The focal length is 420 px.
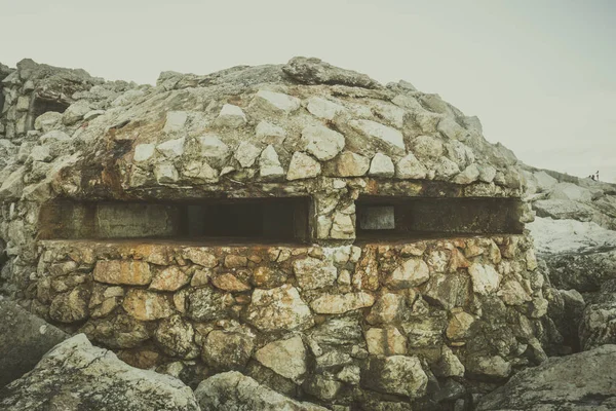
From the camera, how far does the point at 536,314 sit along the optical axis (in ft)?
11.0

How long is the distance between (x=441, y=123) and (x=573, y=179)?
20.2 feet

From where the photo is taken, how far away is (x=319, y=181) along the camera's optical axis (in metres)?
2.81

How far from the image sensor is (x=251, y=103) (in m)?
3.18

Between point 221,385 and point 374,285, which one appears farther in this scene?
point 374,285

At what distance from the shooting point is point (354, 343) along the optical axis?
9.11 feet

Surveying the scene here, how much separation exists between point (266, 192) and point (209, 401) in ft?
4.23

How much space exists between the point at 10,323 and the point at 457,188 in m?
3.00

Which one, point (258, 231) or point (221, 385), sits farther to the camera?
point (258, 231)

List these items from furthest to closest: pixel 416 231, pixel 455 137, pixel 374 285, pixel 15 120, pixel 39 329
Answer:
pixel 15 120, pixel 416 231, pixel 455 137, pixel 374 285, pixel 39 329

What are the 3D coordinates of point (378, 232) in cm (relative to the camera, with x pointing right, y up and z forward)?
(68, -26, 411)

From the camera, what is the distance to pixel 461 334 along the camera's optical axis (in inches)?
118

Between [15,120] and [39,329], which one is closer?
[39,329]

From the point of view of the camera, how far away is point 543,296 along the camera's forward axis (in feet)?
11.8

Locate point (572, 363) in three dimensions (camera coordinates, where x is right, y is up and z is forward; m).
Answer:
(1.68, -1.00, 2.70)

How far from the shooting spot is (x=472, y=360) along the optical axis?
3.04 meters

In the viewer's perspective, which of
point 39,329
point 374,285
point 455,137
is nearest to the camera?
point 39,329

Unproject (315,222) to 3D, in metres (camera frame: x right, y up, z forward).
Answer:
(0.05, -0.11, 2.81)

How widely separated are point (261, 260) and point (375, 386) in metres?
1.11

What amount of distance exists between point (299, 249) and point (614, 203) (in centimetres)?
708

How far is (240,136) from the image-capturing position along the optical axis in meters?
2.94

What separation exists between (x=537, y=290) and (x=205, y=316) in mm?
2602

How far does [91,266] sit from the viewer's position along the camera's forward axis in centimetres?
296
